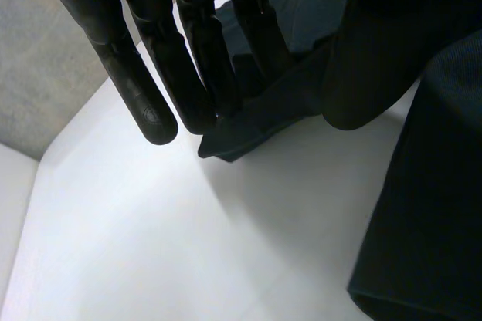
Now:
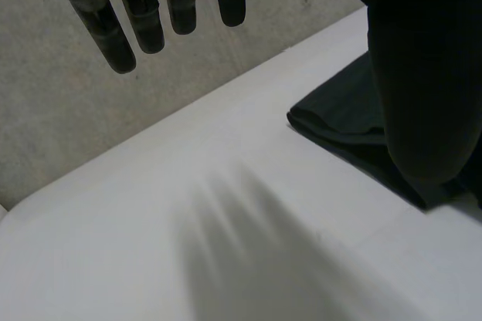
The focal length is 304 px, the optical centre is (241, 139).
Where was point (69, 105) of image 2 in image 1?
[49, 32]
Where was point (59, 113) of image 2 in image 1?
[42, 44]
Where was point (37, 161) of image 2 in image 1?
[44, 105]
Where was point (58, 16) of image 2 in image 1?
out of view
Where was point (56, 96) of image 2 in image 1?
[30, 26]
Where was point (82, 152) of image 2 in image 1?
[86, 83]
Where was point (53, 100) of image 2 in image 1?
[30, 31]
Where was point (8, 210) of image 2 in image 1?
[38, 161]
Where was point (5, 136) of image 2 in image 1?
out of view
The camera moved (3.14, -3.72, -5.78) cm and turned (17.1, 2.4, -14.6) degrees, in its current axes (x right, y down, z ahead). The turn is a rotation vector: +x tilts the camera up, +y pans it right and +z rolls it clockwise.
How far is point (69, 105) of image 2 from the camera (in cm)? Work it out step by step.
In image 1: (49, 32)
Lens distortion: small
Without the rotation = (49, 32) rotated by (-17.1, -2.4, 14.6) degrees = (67, 81)
Shift in y = 81 − 105 = -24 px
Pixels from centre = 81 − 139 = -58 px
Depth = (focal length × move down − pixels from centre × move ahead) ÷ shift = (304 × (-3.72) − (-58) × (-5.78)) ÷ (-24) = (-1130.88 − 335.24) ÷ (-24) = -1466.12 ÷ (-24) = 61.1 cm
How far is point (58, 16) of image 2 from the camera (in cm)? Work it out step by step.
In image 1: out of view, so can't triangulate
Estimated depth ≈ 54.8 cm
